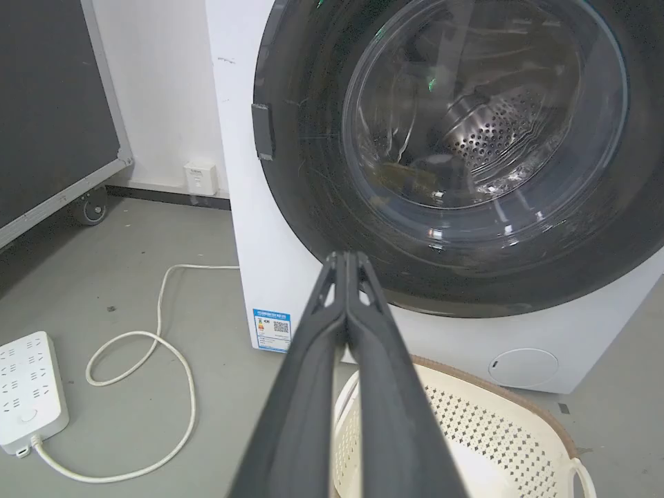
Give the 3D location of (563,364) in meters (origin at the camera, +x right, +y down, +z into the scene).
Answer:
(0.395, 0.200, 0.552)

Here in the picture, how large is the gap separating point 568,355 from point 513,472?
0.205m

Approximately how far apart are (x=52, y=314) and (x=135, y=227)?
0.376 meters

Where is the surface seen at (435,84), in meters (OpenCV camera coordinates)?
(0.120, -0.191, 0.380)

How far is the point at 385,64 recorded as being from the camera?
14.50 inches

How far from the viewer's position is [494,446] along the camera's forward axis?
509 mm

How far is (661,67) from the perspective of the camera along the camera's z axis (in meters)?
0.278

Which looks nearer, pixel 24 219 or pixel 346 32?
pixel 346 32

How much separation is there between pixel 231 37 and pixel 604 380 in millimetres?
884

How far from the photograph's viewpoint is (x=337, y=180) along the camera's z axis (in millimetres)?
425

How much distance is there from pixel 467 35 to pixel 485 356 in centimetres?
49.0

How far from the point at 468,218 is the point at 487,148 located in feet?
0.314

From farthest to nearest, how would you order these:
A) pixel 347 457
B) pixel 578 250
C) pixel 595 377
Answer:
pixel 595 377 → pixel 347 457 → pixel 578 250

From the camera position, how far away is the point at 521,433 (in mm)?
471

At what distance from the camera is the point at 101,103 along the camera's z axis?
98.0cm

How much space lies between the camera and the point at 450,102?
389mm

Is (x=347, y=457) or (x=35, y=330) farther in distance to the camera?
(x=35, y=330)

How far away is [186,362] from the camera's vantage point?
68.7cm

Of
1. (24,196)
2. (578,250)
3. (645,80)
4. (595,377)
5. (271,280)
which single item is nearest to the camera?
(645,80)

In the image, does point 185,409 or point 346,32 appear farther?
point 185,409

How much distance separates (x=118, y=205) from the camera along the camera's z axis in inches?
48.03

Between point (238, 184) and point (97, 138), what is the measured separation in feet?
2.638

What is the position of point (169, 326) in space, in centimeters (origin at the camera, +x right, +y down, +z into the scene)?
(-35.9, 17.1, 76.3)
